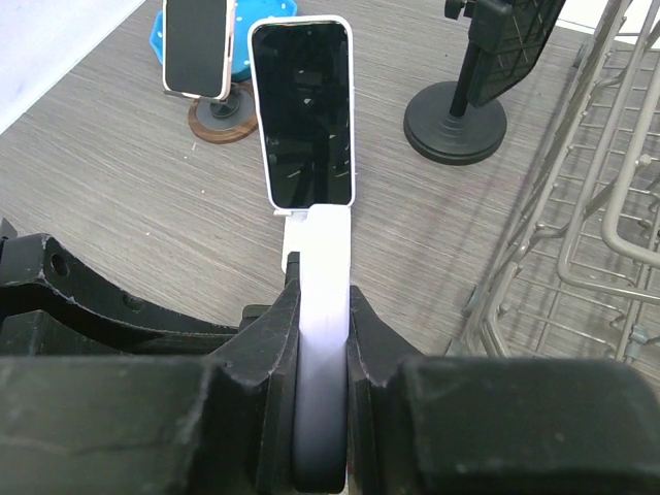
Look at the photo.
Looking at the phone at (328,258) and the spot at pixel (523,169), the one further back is the spot at pixel (523,169).
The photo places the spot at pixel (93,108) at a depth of 51 centimetres.
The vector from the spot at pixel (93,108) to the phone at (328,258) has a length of 54 centimetres.
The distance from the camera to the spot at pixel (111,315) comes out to 14 centimetres.
